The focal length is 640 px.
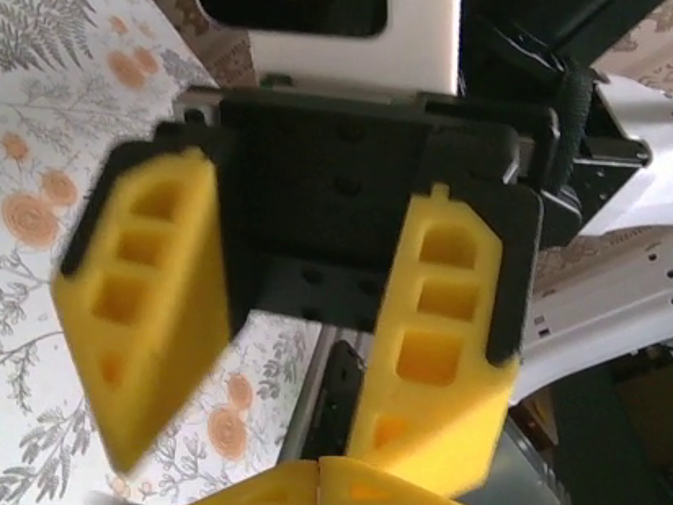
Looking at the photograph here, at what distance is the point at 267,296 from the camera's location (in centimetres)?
18.4

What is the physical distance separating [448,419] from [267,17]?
0.091 metres

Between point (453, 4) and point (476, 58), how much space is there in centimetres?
7.5

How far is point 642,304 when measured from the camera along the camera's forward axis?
42.9 centimetres

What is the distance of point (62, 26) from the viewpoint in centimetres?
51.8

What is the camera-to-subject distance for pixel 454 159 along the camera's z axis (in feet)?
0.445

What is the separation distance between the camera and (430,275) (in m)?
0.120

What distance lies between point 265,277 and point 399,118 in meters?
0.061

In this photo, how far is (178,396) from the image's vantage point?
0.138 meters

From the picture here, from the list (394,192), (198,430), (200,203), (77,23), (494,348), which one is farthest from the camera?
(77,23)

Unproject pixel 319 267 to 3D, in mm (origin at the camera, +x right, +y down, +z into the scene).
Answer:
(-5, 4, 172)

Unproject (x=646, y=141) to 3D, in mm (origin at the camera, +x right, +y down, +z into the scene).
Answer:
(133, -48, 279)

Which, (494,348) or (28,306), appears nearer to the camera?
(494,348)

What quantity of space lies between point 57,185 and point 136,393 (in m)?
0.365

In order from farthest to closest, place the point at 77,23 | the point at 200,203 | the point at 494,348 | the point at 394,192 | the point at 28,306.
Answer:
the point at 77,23
the point at 28,306
the point at 394,192
the point at 200,203
the point at 494,348

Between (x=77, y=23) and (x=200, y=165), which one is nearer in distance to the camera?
(x=200, y=165)

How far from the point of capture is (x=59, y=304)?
121 millimetres

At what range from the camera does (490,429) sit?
0.374 feet

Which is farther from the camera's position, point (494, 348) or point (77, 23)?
point (77, 23)

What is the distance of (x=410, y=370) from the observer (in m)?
0.118

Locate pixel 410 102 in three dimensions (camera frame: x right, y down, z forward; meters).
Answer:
(0.018, -0.038, 0.161)

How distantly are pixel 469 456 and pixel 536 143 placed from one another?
7.9cm

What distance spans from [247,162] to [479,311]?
0.239ft
